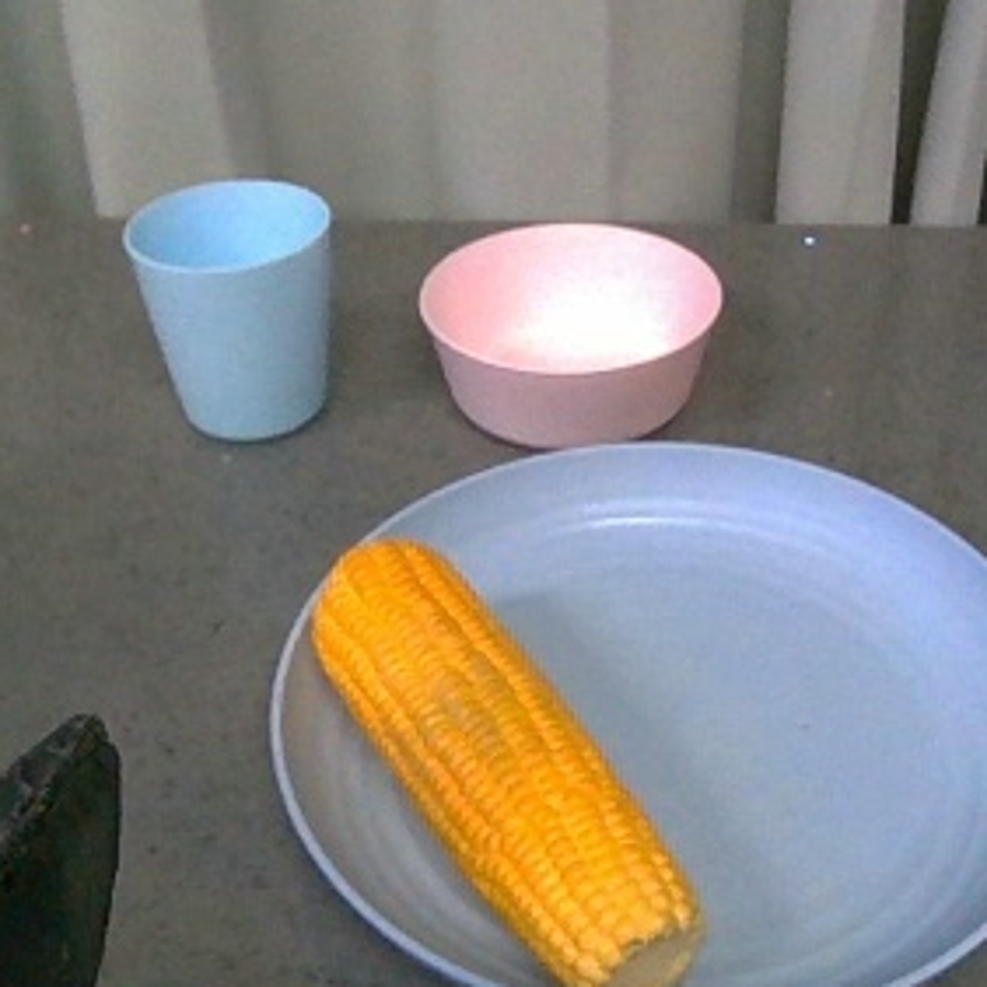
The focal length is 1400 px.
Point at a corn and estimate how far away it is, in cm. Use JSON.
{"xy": [484, 743], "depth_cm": 35.1}
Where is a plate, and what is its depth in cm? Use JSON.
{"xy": [820, 684], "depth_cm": 43.0}
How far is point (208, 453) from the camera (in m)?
0.544
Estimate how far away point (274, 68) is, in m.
0.689
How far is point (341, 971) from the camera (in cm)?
35.2
